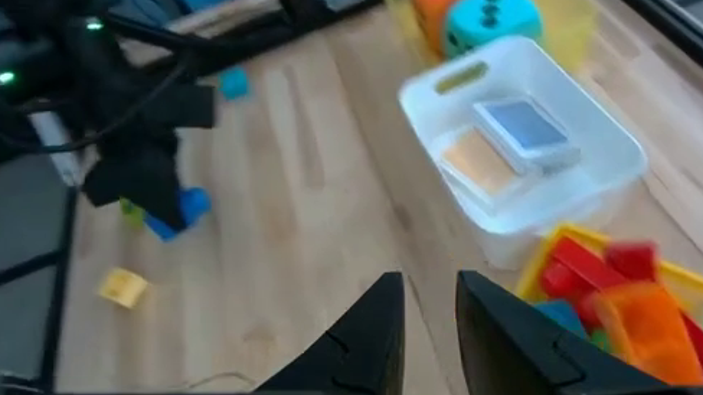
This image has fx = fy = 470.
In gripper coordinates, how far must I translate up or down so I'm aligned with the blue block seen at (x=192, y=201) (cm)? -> down 9.4 centimeters
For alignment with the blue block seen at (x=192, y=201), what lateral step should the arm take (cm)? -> left 21.3 centimeters
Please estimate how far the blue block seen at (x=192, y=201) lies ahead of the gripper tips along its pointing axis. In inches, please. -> 13.8 inches
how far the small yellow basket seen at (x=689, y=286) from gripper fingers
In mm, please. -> 282 millimeters
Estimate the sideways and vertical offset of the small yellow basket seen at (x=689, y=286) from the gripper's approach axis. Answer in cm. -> right 19.0 centimeters, then down 9.9 centimeters
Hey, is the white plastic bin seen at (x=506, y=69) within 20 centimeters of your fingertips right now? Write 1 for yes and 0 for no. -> 0
